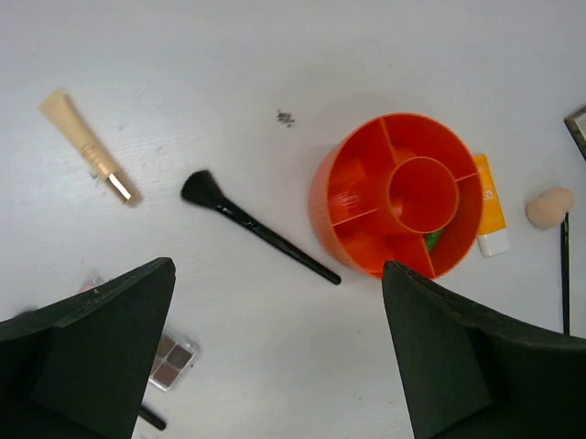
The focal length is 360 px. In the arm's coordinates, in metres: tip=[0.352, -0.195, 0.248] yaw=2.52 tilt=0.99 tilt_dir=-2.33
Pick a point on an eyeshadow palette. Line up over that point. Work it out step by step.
Eyeshadow palette: at (176, 356)
Where the gripper would land: (240, 262)
Error right in the picture ≈ -0.061 m
Error up in the picture ≈ -0.093 m
Picture right, in the arm's axes = (cos(yaw), sin(yaw)) = (cos(2.52), sin(2.52)) = (-0.813, 0.582)
Picture up, in the arm's axes = (-sin(yaw), cos(yaw)) = (-0.582, -0.813)
Move = error right · picture right + error up · picture up = -0.061 · (-0.813, 0.582) + (-0.093) · (-0.582, -0.813) = (0.104, 0.040) m
Target = tip + move = (0.352, -0.195) + (0.104, 0.040) = (0.456, -0.155) m
Length of the move = √(0.104² + 0.040²) = 0.111 m
Lined up before the move (within 0.02 m)? 0.111 ≥ 0.02, so no
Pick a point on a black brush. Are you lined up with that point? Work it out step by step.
Black brush: at (200, 191)
Where the gripper would land: (240, 262)
Error right in the picture ≈ -0.042 m
Error up in the picture ≈ 0.069 m
Picture right, in the arm's axes = (cos(yaw), sin(yaw)) = (cos(2.52), sin(2.52)) = (-0.813, 0.582)
Picture up, in the arm's axes = (-sin(yaw), cos(yaw)) = (-0.582, -0.813)
Move = error right · picture right + error up · picture up = -0.042 · (-0.813, 0.582) + 0.069 · (-0.582, -0.813) = (-0.006, -0.081) m
Target = tip + move = (0.352, -0.195) + (-0.006, -0.081) = (0.346, -0.276) m
Length of the move = √((-0.006)² + (-0.081)²) = 0.081 m
Lined up (within 0.02 m)? 0.081 ≥ 0.02, so no
